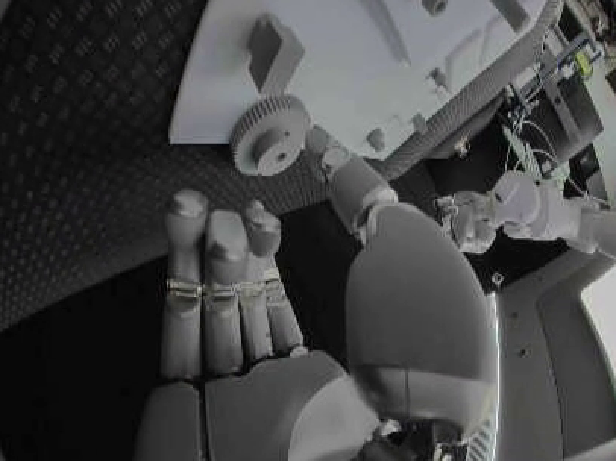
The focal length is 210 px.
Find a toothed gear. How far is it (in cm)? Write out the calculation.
Position in the image: (270, 132)
Edge pixels: (238, 169), (302, 104)
Size in the image = √((302 − 238)² + (169 − 104)²) = 91 px
Real size ≈ 5.6 cm
Depth = focal length × real size / size in the image = 210 × 5.6 / 91 = 12.9 cm
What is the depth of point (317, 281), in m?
0.747
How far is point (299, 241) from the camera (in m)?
0.782
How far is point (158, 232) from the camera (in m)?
0.162
